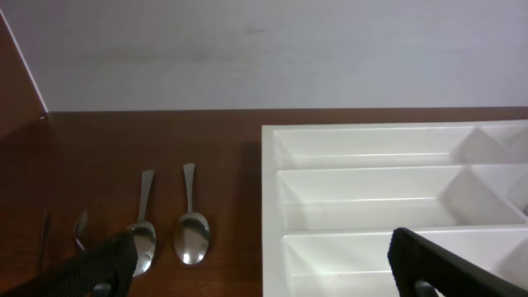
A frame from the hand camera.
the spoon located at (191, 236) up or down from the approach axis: Down.
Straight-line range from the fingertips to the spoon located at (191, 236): 22 centimeters.
